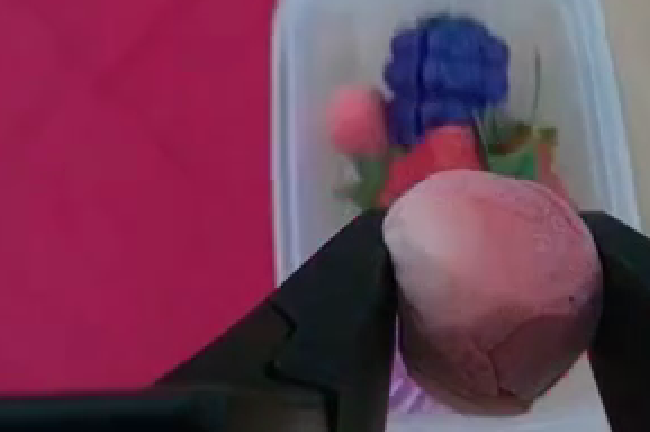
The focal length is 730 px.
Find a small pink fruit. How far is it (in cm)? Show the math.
Pixel: (358, 104)
Endpoints: (357, 86), (357, 156)
Apparent size = 156 - 86 = 70 px
True size ~ 2.8 cm
Distance = focal length * true size / apparent size = 730 * 2.8 / 70 = 29.2 cm
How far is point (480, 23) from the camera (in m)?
0.279
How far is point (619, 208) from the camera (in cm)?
25.4
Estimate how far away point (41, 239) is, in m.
0.292
